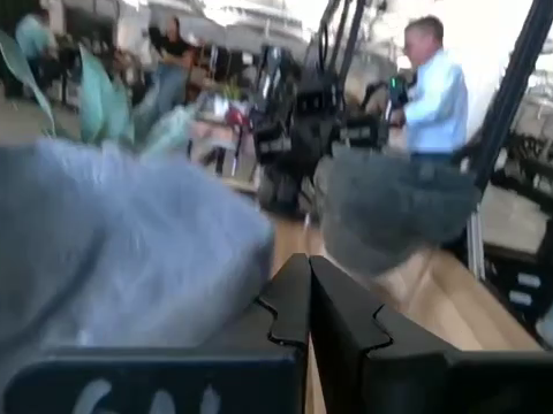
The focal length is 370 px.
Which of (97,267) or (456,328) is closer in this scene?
(97,267)

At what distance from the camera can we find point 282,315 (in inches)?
2.71

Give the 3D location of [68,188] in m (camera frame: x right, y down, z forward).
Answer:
(-0.105, -0.010, 0.189)

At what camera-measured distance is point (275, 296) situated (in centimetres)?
7.7

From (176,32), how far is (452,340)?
12.527ft

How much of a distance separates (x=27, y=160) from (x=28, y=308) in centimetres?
7.4

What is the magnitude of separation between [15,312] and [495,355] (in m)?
0.204

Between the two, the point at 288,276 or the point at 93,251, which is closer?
the point at 288,276

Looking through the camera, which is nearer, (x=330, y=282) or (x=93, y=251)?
(x=330, y=282)

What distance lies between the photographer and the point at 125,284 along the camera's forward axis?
17.4 cm

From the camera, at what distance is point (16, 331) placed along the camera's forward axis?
0.567 ft

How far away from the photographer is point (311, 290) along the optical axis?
8.6 cm

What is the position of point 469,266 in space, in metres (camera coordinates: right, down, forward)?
(0.339, 0.105, 0.649)

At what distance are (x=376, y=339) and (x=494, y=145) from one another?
77.8 centimetres

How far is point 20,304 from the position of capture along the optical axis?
0.176 m

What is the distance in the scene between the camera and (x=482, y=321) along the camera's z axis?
475mm

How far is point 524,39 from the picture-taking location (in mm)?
644
